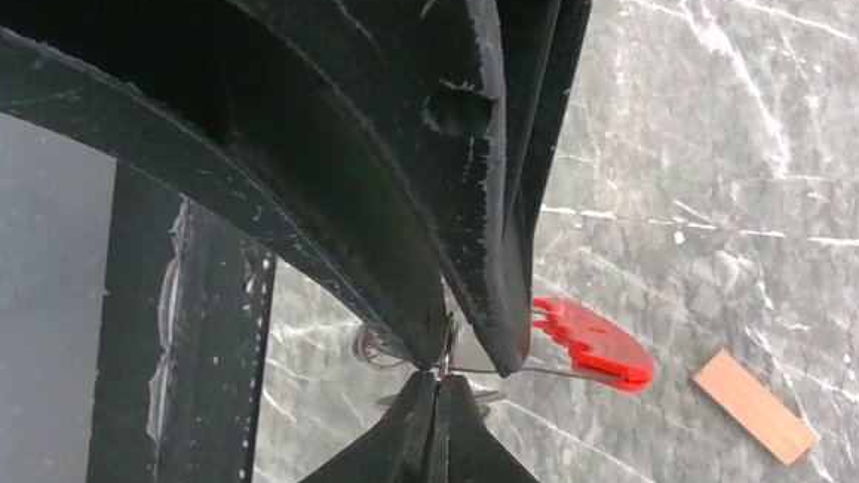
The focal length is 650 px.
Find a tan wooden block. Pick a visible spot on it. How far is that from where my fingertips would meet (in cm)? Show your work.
Where the fingertips would meet: pixel (437, 387), depth ≈ 14.9 cm
Tan wooden block: pixel (724, 377), depth ≈ 37.7 cm
Ahead = object depth - fingertip depth = 37.7 - 14.9 = 22.8 cm
Right of the fingertips ≈ 16.0 cm
Down from the fingertips ≈ 2.3 cm
Distance = √(ahead² + right² + down²) = √(22.8² + 16.0² + 2.3²) = 27.9 cm
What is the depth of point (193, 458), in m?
0.435
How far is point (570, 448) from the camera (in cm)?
40.4
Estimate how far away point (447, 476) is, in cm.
8.5
